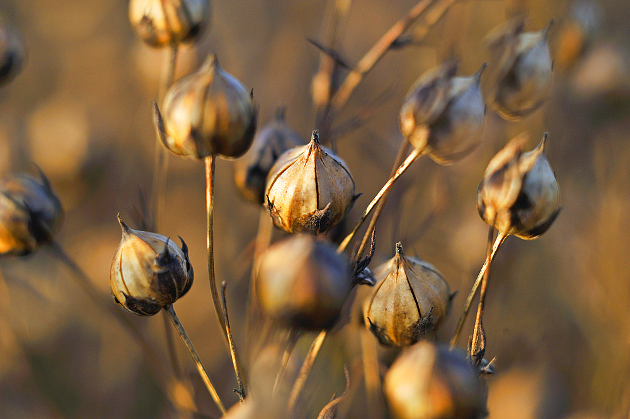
Question: Give me the depth of the pale cream pod at (309, 189). Use cm.
Answer: 4.8 cm

